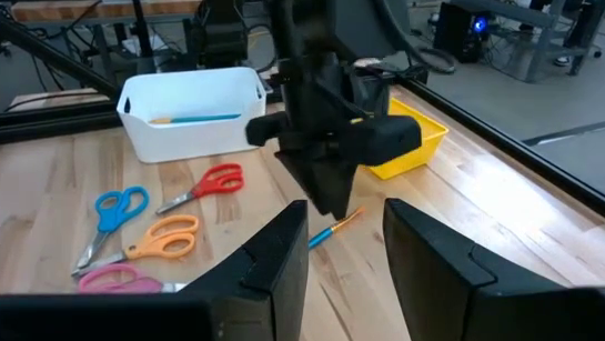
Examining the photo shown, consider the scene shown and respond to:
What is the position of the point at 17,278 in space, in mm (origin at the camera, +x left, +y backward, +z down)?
(270, -356, 102)

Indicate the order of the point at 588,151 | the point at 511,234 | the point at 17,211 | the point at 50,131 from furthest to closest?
the point at 588,151
the point at 50,131
the point at 17,211
the point at 511,234

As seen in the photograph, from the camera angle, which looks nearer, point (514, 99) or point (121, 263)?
point (121, 263)

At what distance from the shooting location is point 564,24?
309.9 cm

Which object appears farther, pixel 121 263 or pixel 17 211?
pixel 17 211

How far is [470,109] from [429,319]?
2.735 metres

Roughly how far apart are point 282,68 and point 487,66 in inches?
139.76

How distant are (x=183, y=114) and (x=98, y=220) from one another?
0.792 ft

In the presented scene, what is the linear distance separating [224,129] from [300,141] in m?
0.220

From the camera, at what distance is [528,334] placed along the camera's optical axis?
48 millimetres

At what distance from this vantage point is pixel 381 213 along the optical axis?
432 millimetres

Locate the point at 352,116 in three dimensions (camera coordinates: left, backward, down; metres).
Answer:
(-0.042, -0.301, -0.046)

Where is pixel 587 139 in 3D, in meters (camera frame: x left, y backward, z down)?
(-1.811, -2.186, -0.197)

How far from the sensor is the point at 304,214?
0.098 metres

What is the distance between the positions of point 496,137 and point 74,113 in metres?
0.678

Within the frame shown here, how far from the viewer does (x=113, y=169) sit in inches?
19.79

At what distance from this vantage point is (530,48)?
9.915ft

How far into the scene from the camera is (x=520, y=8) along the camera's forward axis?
2.889 meters

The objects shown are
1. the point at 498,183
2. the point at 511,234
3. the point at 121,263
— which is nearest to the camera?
the point at 121,263

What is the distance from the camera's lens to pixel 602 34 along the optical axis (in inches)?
155.77

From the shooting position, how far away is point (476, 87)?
2.857 meters

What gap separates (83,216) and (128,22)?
1257mm

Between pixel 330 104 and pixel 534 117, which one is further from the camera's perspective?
pixel 534 117
